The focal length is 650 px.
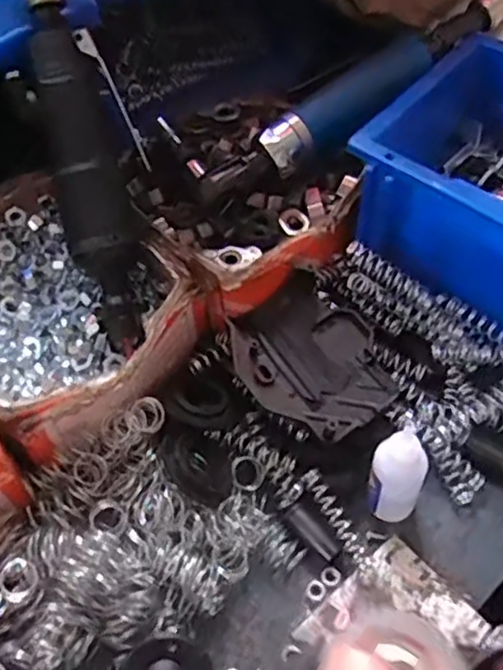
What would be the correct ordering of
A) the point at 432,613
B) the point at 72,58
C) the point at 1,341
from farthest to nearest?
the point at 1,341
the point at 72,58
the point at 432,613

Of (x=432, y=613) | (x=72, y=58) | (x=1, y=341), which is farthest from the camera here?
(x=1, y=341)

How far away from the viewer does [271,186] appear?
0.42 m

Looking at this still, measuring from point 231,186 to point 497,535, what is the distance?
250 mm

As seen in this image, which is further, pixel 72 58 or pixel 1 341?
pixel 1 341

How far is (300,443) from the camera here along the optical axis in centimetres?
36.8

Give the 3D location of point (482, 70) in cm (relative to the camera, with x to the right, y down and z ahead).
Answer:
(15.0, -17.2, 42.4)

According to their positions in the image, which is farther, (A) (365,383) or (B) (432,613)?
(A) (365,383)

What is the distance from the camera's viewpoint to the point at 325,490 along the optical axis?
35.2 cm

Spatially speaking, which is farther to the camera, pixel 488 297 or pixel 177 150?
pixel 177 150

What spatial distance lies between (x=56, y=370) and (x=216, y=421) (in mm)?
107

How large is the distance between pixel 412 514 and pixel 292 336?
11.8cm

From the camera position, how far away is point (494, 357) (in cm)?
38.2

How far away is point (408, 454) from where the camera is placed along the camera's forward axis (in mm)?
311

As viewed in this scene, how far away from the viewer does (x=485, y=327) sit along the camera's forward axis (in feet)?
1.27

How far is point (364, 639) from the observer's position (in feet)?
0.57

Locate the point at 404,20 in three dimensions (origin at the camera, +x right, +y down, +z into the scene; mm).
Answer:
(117, -240, 496)

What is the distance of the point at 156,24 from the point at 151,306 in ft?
0.98

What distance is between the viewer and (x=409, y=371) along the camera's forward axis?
15.36 inches

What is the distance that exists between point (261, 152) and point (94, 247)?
0.12m

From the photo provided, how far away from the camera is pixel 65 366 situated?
0.39m

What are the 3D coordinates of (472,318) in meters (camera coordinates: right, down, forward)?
(0.131, -0.010, 0.392)

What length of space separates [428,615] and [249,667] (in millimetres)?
91
